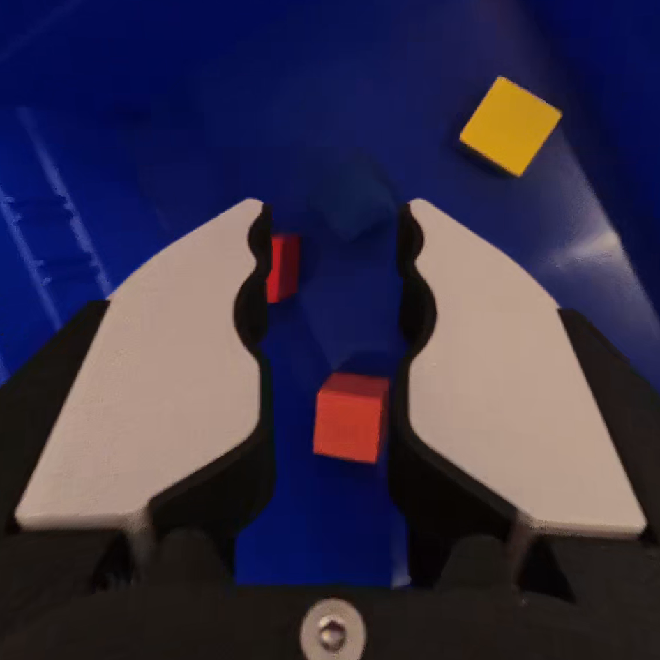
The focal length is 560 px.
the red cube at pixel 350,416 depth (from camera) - 22.2 cm
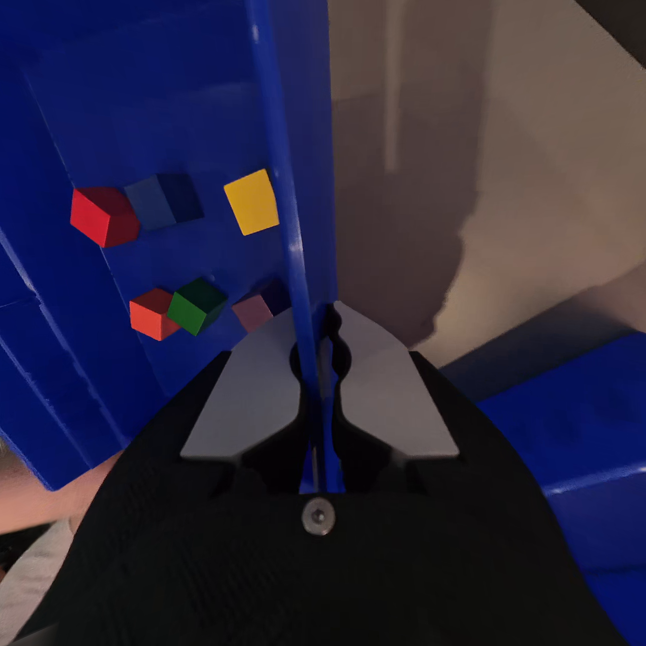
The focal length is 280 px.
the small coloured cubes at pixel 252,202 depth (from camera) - 13.7 cm
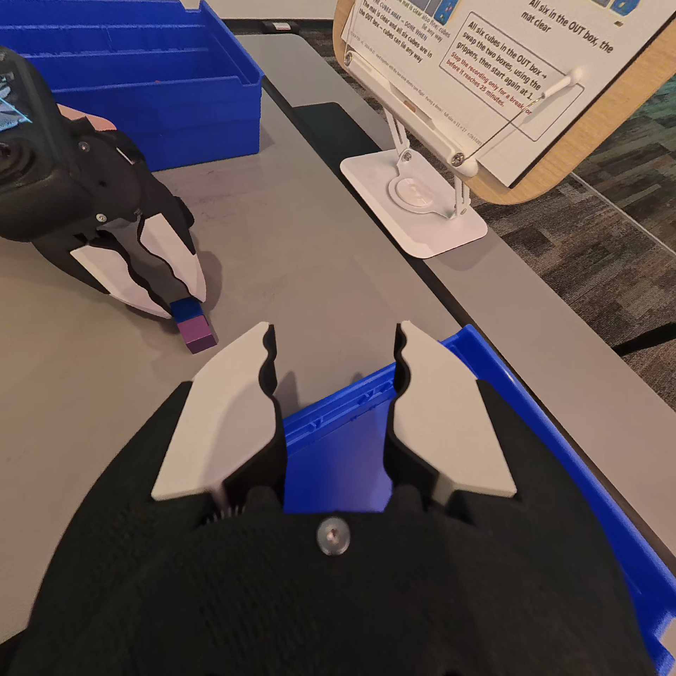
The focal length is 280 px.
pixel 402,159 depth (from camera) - 47.2 cm
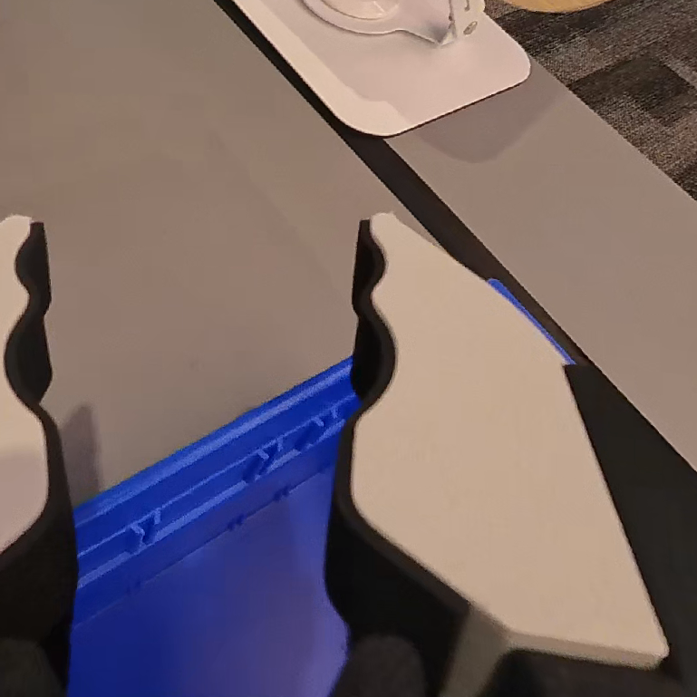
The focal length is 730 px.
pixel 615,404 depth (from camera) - 9.5 cm
